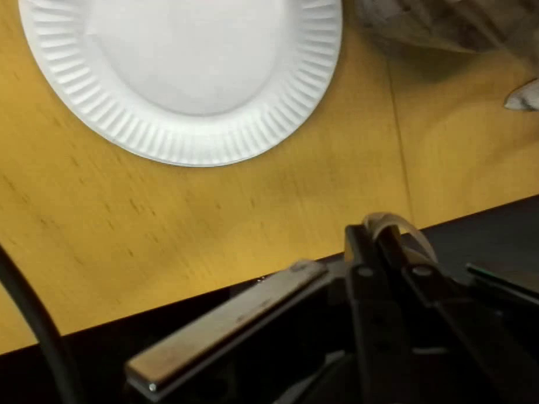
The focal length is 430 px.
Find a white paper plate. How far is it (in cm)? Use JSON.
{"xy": [193, 77], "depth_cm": 34.5}
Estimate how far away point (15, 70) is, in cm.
33.0
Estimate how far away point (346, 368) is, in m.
0.087
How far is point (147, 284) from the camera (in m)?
0.487
